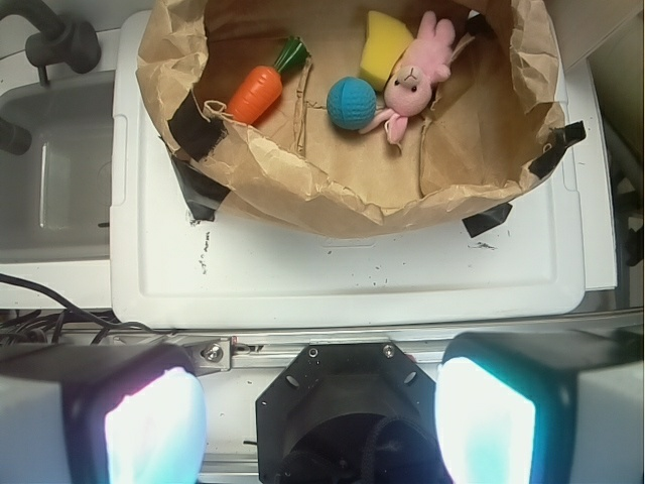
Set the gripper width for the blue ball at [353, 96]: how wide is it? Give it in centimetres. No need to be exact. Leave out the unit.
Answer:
4
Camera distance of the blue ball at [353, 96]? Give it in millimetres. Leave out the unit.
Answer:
253
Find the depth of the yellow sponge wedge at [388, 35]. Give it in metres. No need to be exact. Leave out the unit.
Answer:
0.26
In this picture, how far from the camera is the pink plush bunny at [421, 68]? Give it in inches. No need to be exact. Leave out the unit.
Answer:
10
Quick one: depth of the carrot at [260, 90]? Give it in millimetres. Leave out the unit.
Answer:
267
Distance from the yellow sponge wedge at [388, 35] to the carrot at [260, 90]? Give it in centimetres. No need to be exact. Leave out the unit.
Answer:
11
